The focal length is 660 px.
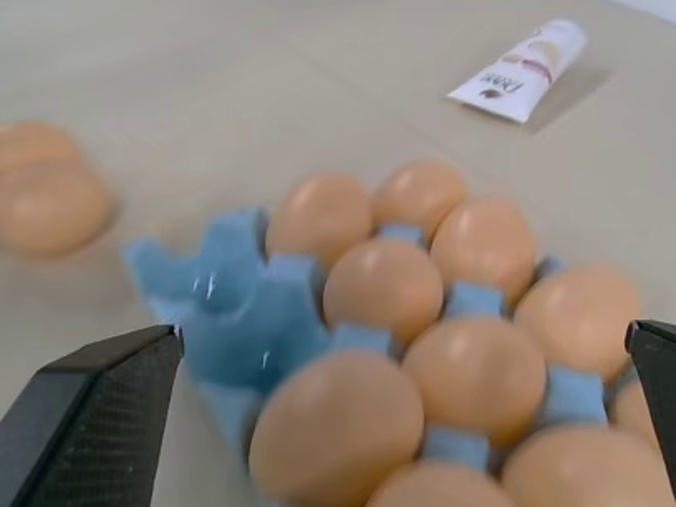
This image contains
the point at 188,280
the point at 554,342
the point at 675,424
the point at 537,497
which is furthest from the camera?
the point at 188,280

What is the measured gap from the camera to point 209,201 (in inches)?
13.10

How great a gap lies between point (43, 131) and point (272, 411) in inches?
7.91

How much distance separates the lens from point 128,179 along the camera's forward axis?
1.129 feet

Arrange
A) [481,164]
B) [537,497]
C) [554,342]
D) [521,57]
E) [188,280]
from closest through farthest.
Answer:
1. [537,497]
2. [554,342]
3. [188,280]
4. [481,164]
5. [521,57]

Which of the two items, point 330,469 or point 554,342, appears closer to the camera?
point 330,469

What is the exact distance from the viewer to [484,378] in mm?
186

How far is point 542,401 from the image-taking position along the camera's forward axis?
0.19m

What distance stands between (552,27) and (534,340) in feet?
1.33

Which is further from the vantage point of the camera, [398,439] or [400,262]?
[400,262]

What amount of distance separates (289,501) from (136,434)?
9.2 cm

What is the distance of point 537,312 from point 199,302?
0.12 m

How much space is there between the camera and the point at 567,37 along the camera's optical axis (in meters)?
0.53

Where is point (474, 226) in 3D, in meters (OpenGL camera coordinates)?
(0.052, 0.010, -0.249)

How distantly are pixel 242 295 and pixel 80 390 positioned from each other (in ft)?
0.56

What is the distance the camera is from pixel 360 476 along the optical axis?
164mm

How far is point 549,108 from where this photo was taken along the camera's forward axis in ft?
1.51

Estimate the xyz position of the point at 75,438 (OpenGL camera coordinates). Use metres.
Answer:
(-0.027, -0.019, -0.067)

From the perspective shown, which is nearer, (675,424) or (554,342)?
(675,424)

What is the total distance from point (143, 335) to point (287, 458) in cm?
8.8

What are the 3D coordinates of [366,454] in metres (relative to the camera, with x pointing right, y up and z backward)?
(0.007, -0.052, -0.165)

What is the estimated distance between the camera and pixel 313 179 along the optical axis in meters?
0.27

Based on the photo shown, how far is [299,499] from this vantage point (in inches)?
6.48
